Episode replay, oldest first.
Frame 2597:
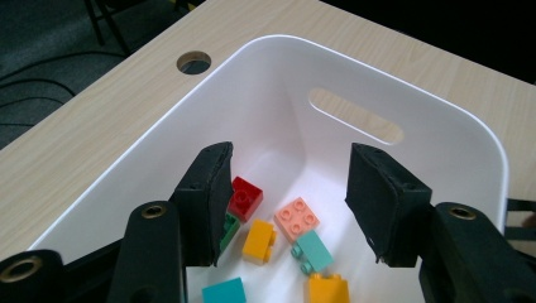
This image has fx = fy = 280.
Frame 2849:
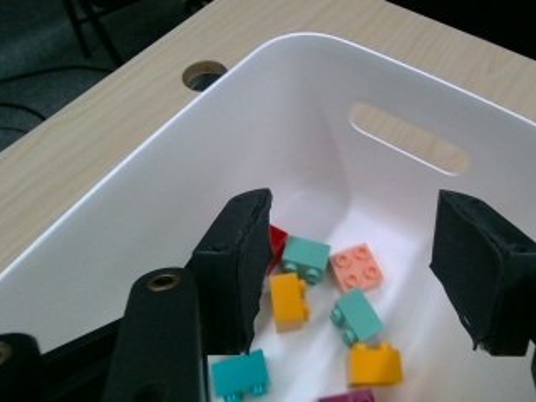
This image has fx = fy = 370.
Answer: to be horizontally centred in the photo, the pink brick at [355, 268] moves left.
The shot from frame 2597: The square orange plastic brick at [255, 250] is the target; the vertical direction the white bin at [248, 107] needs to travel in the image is down.
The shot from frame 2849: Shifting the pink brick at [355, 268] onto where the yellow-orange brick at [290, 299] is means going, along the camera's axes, 46 mm to the left, 15 mm down and 29 mm back.
